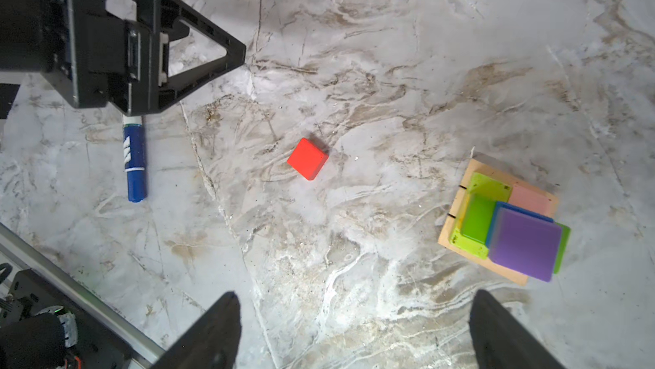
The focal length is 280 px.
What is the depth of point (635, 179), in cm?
23.5
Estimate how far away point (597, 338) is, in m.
0.229
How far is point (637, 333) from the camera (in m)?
0.223
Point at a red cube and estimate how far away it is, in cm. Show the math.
Position in the image: (307, 160)
Opposite edges: (294, 150), (320, 169)
Size in the image = sqrt((320 - 294)^2 + (169 - 150)^2) = 32 px
Physical size ≈ 3.3 cm
Distance = focal length * physical size / size in the image = 280 * 3.3 / 32 = 28.9 cm
